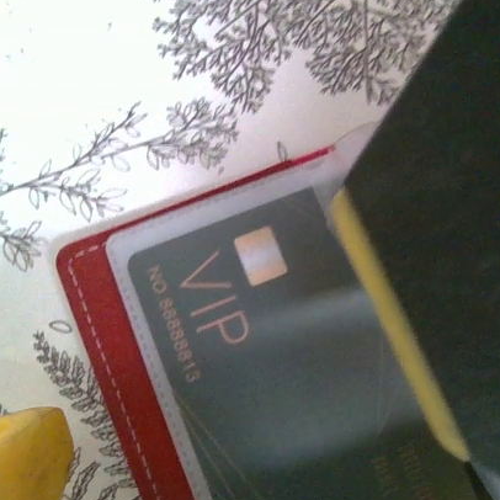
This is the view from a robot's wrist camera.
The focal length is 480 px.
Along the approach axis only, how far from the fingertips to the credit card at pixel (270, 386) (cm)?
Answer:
0.8 cm.
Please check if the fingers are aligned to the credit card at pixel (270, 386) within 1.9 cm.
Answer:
Yes.
